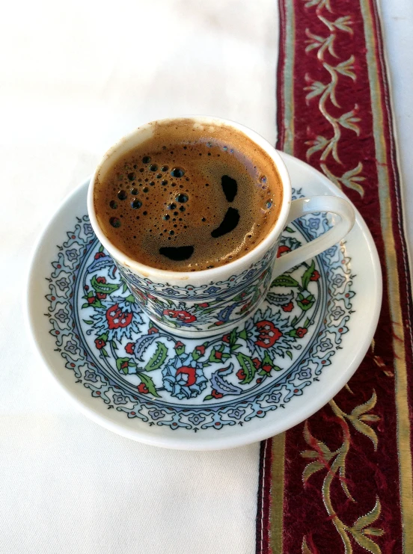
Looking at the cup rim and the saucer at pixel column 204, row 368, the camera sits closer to the cup rim.
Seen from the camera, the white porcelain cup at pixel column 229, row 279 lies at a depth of 199 mm.
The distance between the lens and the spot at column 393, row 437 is 218 mm.
